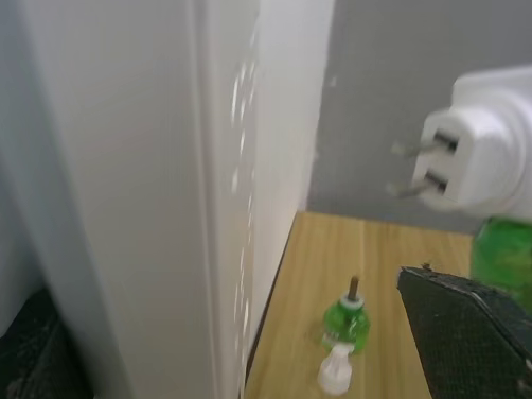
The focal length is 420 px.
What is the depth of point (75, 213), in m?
0.061
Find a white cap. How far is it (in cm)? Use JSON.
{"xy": [334, 377], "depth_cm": 29.5}
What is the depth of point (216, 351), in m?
0.075
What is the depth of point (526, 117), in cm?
11.9
